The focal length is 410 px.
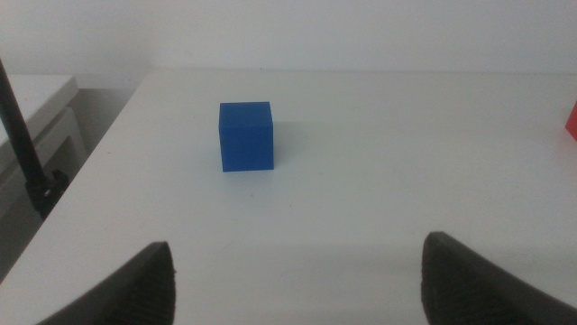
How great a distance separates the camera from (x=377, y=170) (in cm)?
40.8

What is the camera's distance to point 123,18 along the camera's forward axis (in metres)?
0.589

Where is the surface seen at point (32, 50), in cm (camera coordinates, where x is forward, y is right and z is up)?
(61.7, -39.2, 17.3)

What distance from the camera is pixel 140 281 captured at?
9.5cm

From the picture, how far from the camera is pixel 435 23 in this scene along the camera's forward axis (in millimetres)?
584

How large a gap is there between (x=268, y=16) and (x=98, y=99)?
12.16 inches

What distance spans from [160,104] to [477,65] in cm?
46.3

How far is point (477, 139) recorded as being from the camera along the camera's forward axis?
45.6cm

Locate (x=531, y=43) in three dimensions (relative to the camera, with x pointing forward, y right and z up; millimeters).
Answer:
(597, 348, 176)

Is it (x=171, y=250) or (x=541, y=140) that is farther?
(x=541, y=140)

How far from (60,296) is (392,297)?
0.228 m

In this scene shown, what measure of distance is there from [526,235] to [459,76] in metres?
0.342

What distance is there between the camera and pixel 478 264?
0.308 feet

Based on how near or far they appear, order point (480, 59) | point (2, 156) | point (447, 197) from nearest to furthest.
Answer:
1. point (447, 197)
2. point (2, 156)
3. point (480, 59)

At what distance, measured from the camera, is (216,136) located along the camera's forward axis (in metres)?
0.461

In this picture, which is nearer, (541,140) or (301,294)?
(301,294)

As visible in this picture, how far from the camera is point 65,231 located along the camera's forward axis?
334mm
